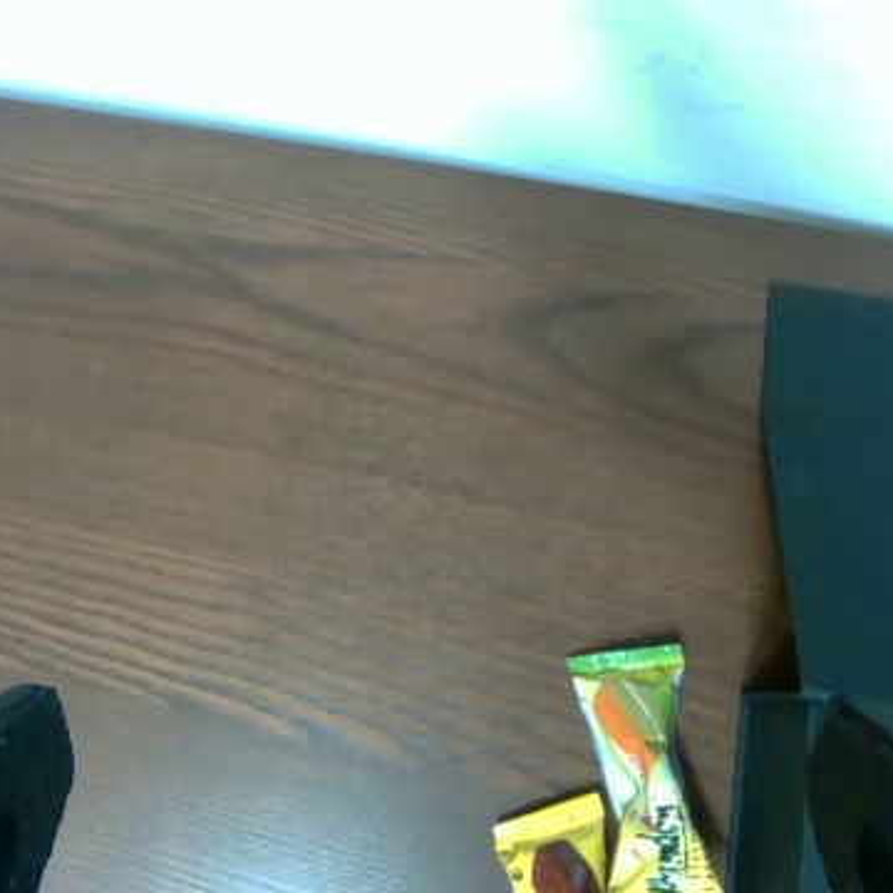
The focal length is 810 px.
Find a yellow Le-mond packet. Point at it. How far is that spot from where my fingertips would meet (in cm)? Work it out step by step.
Where the fingertips would meet: pixel (424, 732), depth ≈ 9.5 cm
Yellow Le-mond packet: pixel (551, 839), depth ≈ 38.5 cm
Forward = object depth - fingertip depth = 38.5 - 9.5 = 29.0 cm
Right of the fingertips ≈ 5.8 cm
Down from the fingertips ≈ 15.4 cm
Distance = √(forward² + right² + down²) = √(29.0² + 5.8² + 15.4²) = 33.3 cm
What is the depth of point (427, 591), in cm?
43.8
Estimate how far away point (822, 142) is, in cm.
44.8
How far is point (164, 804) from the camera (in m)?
0.413
